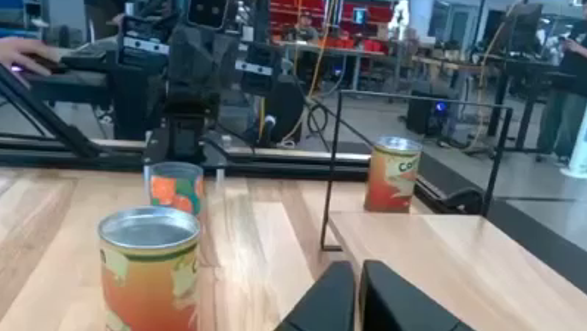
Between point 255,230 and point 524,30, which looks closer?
point 255,230

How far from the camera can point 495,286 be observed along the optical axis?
0.40 metres

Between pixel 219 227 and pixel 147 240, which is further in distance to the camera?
pixel 219 227

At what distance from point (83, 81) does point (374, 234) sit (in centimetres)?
88.1

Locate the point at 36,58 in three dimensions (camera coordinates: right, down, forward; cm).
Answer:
(-58.3, -24.1, 112.0)

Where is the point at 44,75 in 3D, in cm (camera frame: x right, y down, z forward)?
(-54.7, -19.6, 108.6)

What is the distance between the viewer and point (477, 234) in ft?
1.67

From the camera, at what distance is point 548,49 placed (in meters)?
4.25

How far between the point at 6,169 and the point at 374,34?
4.34 metres

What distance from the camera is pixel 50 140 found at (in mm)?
758

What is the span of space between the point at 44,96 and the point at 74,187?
53.5 centimetres

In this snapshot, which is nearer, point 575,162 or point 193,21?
point 193,21

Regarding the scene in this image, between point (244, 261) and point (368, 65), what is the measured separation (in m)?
4.42

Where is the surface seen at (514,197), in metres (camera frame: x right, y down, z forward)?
(1.609, 0.238, 3.413)

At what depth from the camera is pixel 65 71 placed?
1133mm

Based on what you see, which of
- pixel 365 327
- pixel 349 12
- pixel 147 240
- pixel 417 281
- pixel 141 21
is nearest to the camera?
pixel 365 327

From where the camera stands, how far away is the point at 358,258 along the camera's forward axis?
1.439 ft

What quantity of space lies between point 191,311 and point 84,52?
3.392ft

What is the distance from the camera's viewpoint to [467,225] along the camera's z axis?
53.2cm

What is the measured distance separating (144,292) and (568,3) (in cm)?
520.1

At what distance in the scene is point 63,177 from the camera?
0.69 m

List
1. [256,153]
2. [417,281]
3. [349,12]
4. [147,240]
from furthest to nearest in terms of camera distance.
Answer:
1. [349,12]
2. [256,153]
3. [417,281]
4. [147,240]

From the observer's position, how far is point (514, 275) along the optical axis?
0.42 metres
